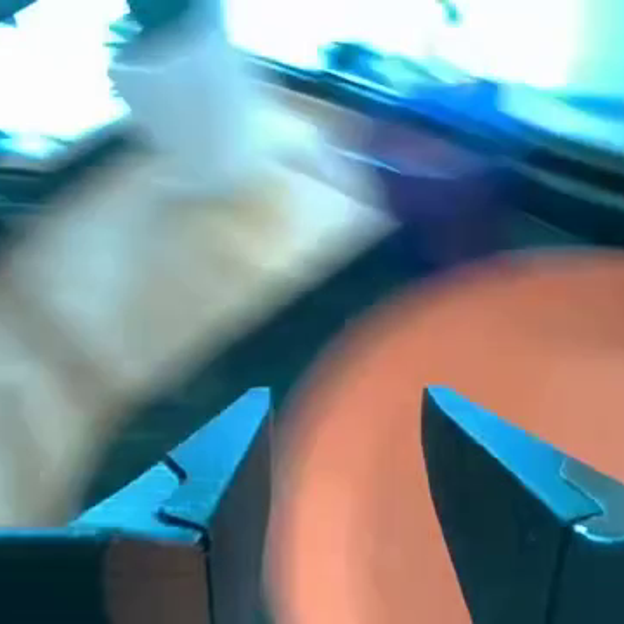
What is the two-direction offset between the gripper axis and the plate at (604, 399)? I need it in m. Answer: 0.130m right, 0.072m down
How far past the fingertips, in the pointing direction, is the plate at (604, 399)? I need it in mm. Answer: roughly 134mm
